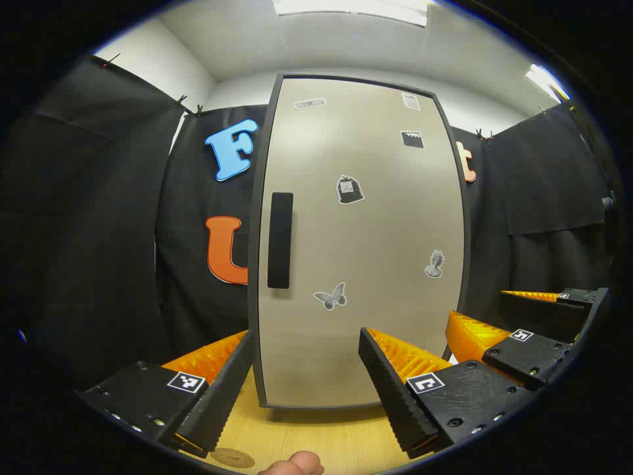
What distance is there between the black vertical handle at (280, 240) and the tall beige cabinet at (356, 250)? roughly 4.4 inches
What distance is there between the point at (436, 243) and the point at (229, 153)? roughly 34.2 inches
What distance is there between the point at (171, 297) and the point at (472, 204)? roughly 57.0 inches
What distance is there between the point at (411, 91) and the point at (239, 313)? roughly 37.8 inches
